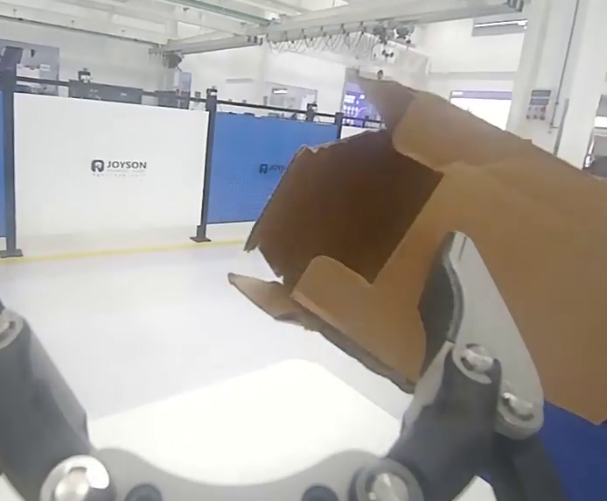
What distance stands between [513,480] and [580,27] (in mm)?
6410

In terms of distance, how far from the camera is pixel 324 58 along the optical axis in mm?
6552

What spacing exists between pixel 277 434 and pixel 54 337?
1694mm

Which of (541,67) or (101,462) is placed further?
(541,67)

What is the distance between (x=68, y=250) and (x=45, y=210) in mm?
333

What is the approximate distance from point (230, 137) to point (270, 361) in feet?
6.674

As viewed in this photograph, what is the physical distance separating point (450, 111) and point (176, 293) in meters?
2.516

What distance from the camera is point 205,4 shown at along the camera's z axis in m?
5.773

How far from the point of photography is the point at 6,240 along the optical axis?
259.1 cm

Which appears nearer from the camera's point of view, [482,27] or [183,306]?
[183,306]

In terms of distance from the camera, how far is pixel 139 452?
488mm

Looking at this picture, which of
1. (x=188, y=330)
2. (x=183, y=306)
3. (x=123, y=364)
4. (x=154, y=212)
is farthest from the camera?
(x=154, y=212)

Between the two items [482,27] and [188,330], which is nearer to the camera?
[188,330]

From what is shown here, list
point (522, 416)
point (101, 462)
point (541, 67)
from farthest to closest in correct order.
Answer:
point (541, 67) → point (522, 416) → point (101, 462)

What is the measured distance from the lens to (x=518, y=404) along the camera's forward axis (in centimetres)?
8.8

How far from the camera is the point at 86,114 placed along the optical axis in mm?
2650

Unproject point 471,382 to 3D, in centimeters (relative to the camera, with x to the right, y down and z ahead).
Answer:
(3.1, 2.5, 8.6)

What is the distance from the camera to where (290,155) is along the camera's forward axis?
375.6 centimetres

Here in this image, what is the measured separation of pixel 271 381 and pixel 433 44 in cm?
748.3

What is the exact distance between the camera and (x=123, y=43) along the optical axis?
565.3 cm

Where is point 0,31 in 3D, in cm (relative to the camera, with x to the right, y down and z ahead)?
(-392.1, -284.2, 464.5)

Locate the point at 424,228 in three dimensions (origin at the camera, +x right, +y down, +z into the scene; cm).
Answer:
(3.9, -0.8, 14.4)

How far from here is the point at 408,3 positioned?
609.6 cm
